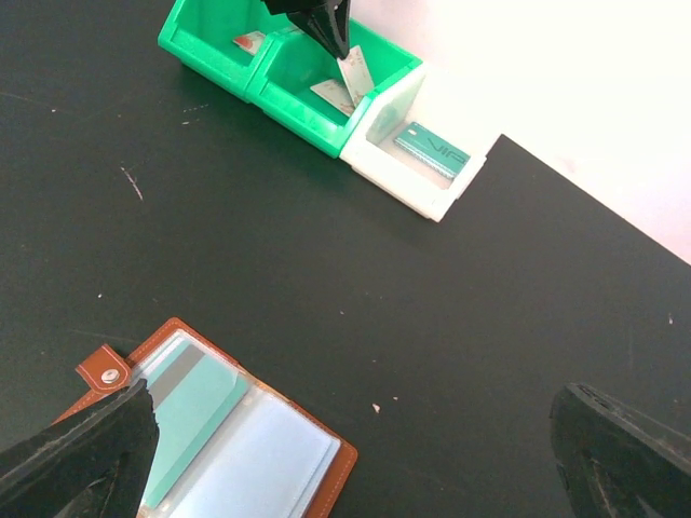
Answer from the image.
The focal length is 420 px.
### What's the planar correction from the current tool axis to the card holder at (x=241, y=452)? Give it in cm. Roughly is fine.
left: 6, down: 14

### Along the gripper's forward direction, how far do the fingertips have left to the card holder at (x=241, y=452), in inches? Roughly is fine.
4

